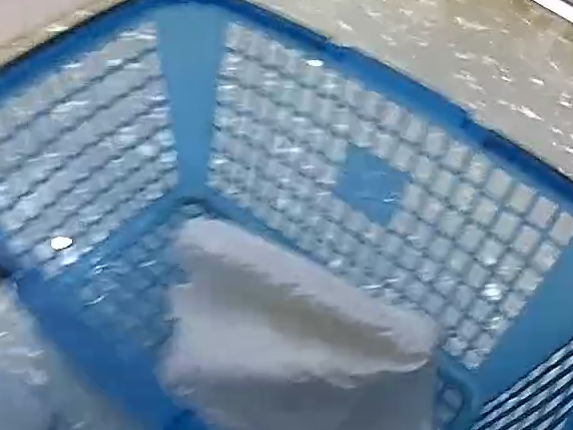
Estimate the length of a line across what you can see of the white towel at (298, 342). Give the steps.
Actual span ≈ 11.3 cm
Edge pixels: (174, 320), (435, 367)
Span in pixels = √((435 - 174)² + (367 - 320)²) = 265 px
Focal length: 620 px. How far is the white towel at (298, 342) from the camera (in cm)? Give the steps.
Depth = focal length · actual span / span in pixels = 620 · 11.3 / 265 = 26.4 cm
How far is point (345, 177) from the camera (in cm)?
29.2
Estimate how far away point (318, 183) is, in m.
0.31
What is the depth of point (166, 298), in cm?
33.2
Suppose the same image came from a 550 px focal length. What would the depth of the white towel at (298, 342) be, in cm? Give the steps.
Depth = focal length · actual span / span in pixels = 550 · 11.3 / 265 = 23.5 cm
